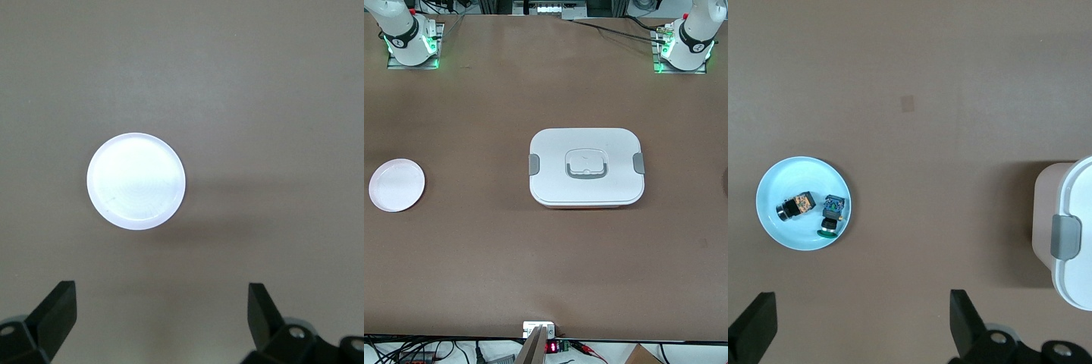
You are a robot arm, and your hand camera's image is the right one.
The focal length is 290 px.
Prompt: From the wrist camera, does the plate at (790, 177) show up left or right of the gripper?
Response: left

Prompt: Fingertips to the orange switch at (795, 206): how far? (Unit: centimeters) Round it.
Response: 42 cm

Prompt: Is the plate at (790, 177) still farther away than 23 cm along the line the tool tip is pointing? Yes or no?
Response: yes

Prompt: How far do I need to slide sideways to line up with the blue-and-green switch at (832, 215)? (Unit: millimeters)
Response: 87 mm left

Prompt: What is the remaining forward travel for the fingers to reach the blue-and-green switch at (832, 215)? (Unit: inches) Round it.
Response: 15 in

